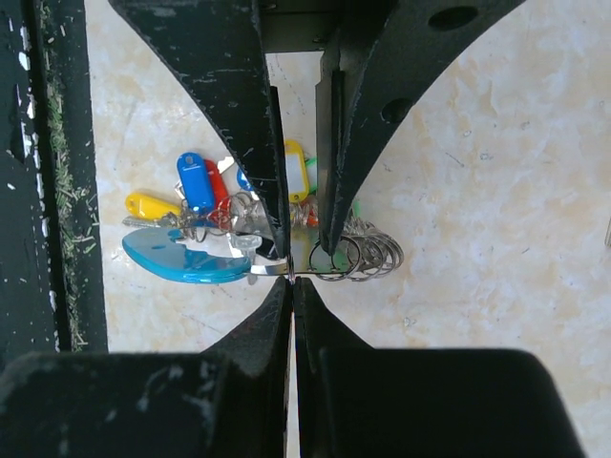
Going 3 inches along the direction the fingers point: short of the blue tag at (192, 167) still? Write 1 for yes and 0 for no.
1

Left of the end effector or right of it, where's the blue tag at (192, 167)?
left

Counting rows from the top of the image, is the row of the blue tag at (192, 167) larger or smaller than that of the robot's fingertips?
smaller

